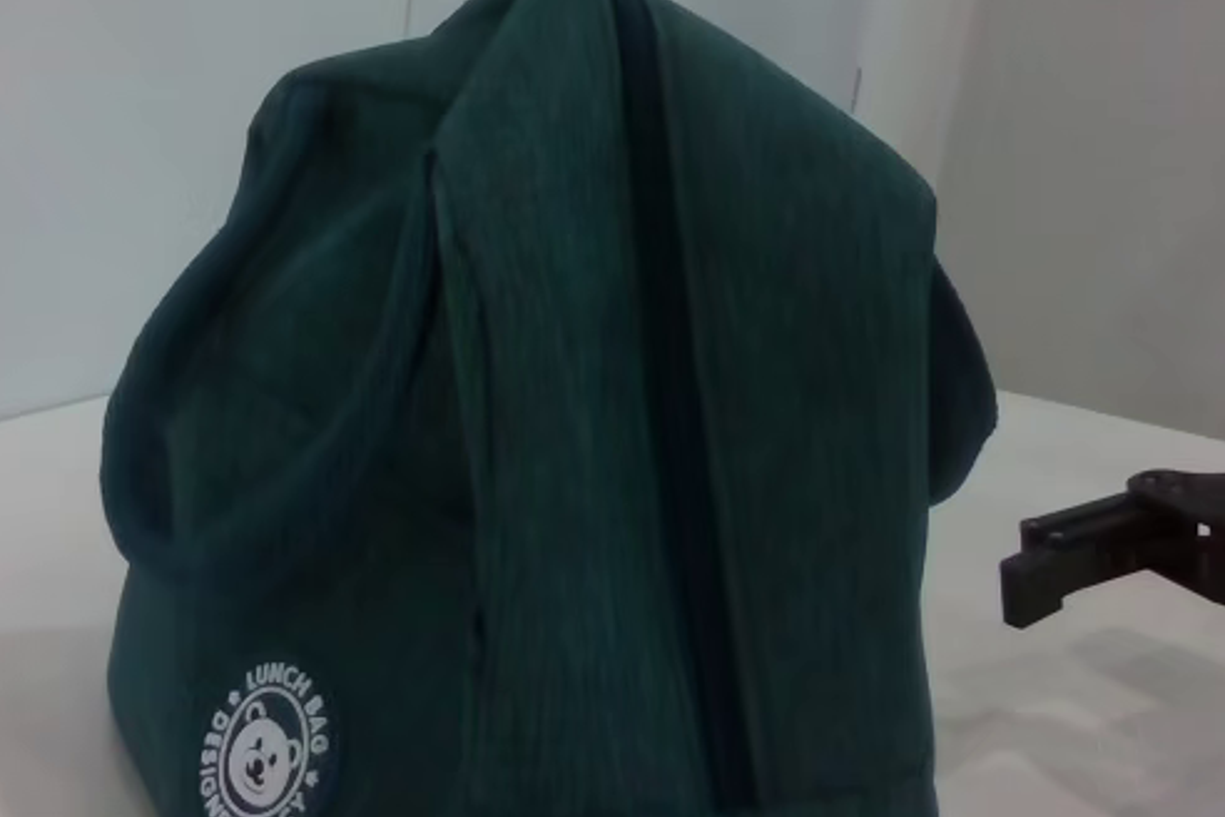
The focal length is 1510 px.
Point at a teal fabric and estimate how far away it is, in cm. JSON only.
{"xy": [566, 327], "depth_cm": 25.4}
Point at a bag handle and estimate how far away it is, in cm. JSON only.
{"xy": [240, 554], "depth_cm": 28.7}
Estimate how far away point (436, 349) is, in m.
0.261
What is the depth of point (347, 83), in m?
0.336
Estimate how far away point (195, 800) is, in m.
0.301
